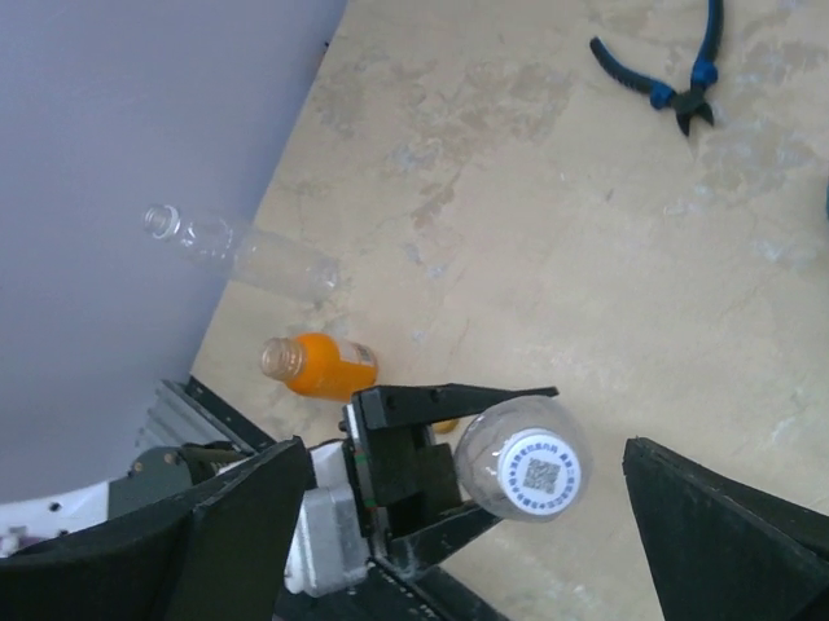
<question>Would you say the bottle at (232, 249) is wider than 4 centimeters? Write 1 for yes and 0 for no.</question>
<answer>1</answer>
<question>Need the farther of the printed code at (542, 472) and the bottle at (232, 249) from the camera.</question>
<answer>The bottle.</answer>
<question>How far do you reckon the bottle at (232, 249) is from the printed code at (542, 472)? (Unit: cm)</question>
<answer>44.4 centimeters.</answer>
